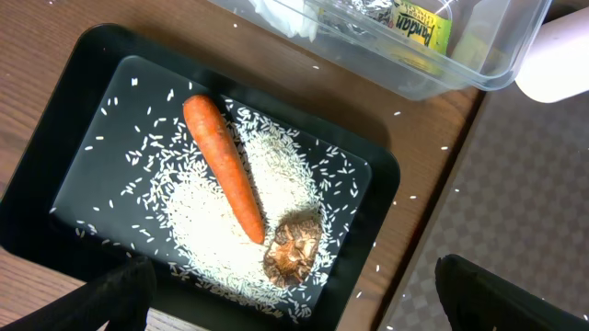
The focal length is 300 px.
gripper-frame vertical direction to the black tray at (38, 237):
Down.
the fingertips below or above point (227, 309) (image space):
Above.
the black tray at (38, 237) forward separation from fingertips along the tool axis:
0.120 m.
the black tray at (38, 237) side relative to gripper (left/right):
Left.
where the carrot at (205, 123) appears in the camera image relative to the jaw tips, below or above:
Above.
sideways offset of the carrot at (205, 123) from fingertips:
Left 0.072 m.
